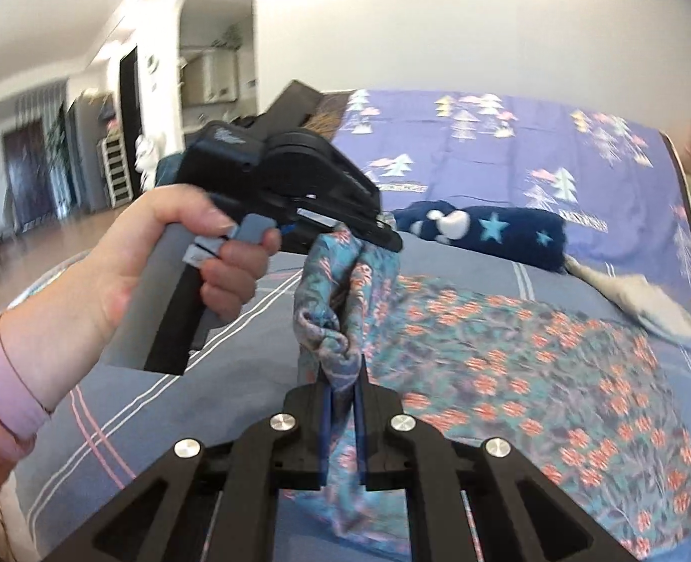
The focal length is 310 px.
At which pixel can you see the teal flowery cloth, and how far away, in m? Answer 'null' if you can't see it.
(515, 347), 0.3 metres
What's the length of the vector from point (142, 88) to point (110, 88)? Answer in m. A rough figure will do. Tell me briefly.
About 1.1 metres, straight-line.
